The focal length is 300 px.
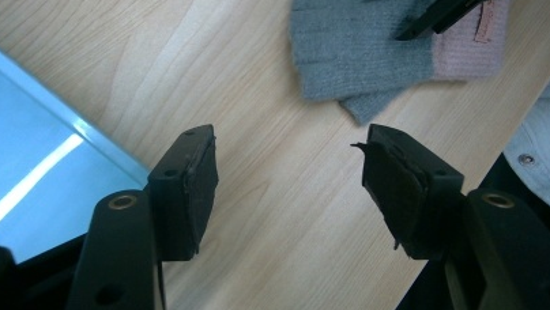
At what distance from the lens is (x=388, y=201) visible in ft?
0.297

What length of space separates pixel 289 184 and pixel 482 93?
0.564 feet

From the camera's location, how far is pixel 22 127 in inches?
7.01

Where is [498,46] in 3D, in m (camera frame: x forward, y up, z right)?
(0.230, 0.084, 0.174)

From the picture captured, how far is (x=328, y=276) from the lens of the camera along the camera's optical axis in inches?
7.90

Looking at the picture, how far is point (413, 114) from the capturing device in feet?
0.727

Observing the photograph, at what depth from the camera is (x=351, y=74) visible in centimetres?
20.5

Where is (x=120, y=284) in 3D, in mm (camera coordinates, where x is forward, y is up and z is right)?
(52, -23, -27)

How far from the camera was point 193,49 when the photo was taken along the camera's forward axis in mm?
200

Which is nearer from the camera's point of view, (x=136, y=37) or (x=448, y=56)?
(x=136, y=37)

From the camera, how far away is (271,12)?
211 millimetres

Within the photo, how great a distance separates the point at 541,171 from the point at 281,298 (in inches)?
9.02

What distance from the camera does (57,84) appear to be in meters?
0.184

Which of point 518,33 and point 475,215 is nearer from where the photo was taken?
point 475,215

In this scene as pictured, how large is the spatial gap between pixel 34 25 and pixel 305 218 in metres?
0.217

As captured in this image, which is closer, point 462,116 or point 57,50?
point 57,50

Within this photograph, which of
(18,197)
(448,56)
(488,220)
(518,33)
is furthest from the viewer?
(518,33)

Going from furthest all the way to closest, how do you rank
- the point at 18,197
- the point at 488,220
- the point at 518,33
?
the point at 518,33 → the point at 18,197 → the point at 488,220

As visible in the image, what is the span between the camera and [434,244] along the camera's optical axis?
7.8cm

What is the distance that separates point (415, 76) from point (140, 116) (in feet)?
0.636

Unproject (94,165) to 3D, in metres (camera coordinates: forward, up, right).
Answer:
(0.183, -0.006, -0.114)

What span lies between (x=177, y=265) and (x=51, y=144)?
109mm

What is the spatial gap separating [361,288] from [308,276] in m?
0.039
